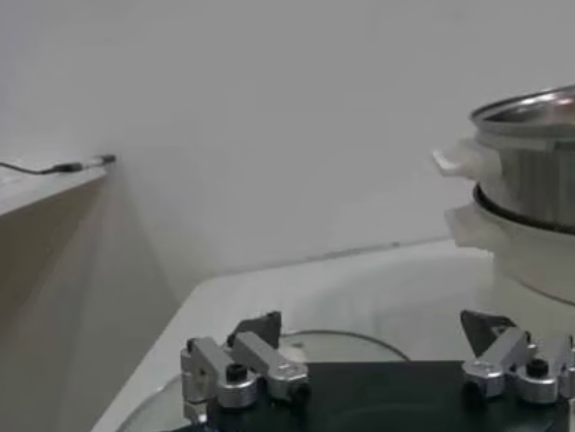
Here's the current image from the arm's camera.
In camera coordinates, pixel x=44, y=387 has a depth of 86.7 cm.
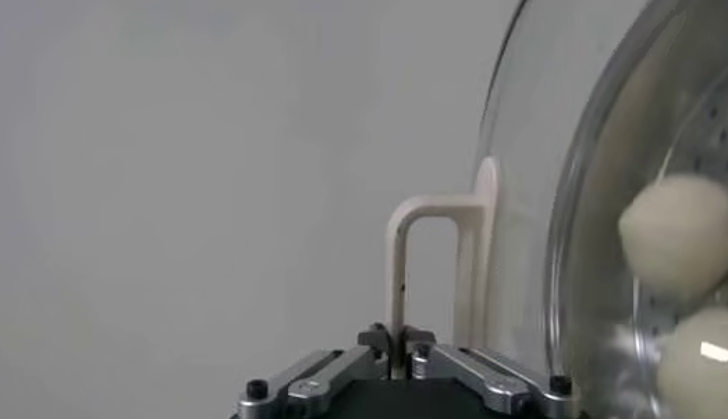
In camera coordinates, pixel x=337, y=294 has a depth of 55.8 cm.
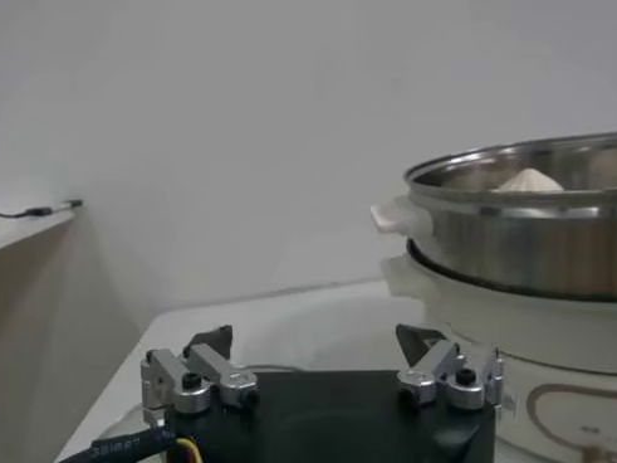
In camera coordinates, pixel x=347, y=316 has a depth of 61.5 cm.
